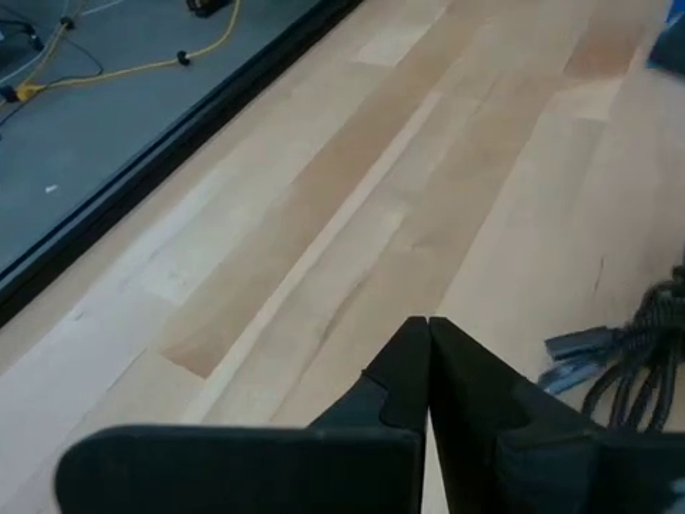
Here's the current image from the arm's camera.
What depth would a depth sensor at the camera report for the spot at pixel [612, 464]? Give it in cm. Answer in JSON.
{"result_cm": 3.3}

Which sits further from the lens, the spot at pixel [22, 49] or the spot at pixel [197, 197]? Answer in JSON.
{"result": "spot at pixel [22, 49]"}

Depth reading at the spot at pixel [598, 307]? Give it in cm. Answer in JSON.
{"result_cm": 23.5}

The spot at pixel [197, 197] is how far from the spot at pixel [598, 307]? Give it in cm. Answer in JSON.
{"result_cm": 27.4}

